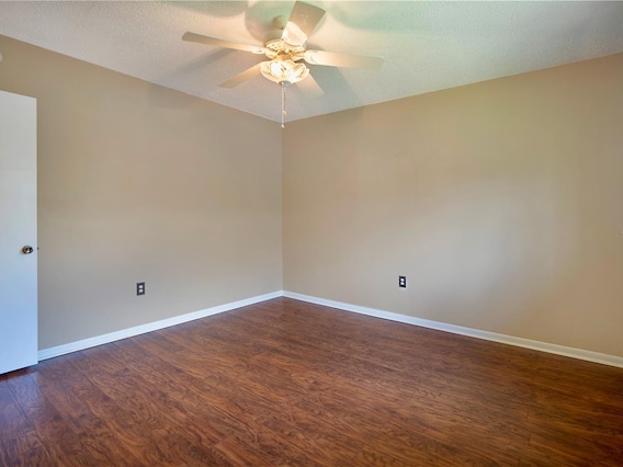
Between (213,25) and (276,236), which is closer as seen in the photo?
(213,25)

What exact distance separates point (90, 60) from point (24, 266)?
5.49 feet

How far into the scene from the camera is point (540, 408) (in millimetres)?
1935

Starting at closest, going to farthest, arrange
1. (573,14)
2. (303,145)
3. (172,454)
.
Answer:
(172,454)
(573,14)
(303,145)

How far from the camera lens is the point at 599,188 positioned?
8.19 ft

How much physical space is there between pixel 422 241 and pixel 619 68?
1938mm

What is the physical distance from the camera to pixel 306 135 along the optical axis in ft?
13.8

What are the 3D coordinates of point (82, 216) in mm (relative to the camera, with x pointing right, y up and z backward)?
(-1870, 140, -2681)

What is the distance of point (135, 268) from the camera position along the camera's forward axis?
9.94ft

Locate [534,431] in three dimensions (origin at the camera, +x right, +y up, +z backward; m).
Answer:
(1.17, -1.04, -1.73)

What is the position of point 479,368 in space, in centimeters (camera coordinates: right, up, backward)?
(124, -100, -243)

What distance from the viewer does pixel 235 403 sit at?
1.96 meters

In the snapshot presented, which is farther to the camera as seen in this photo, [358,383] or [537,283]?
[537,283]

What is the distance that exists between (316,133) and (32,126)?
109 inches

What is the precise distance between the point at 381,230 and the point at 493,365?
5.39 feet

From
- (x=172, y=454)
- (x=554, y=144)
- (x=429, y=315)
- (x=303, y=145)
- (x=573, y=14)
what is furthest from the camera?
(x=303, y=145)

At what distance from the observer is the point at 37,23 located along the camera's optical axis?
2142 millimetres

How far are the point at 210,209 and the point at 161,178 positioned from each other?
0.62 metres

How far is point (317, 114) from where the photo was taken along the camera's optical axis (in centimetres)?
402

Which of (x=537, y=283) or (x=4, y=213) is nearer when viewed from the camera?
(x=4, y=213)

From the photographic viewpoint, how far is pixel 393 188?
3519 mm

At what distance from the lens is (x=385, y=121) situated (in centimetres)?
354

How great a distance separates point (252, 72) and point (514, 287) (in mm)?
2745
